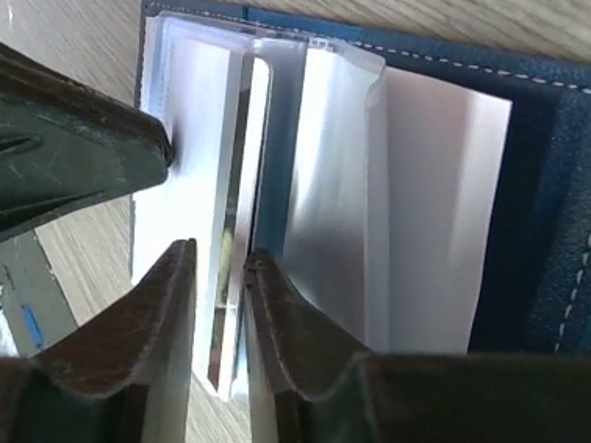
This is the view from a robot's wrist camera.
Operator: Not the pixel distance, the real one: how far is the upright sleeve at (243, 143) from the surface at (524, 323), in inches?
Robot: 3
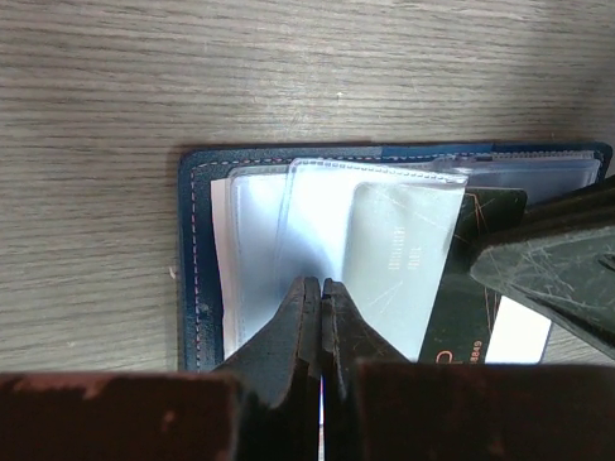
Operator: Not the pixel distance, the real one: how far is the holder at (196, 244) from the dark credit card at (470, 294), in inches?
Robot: 4
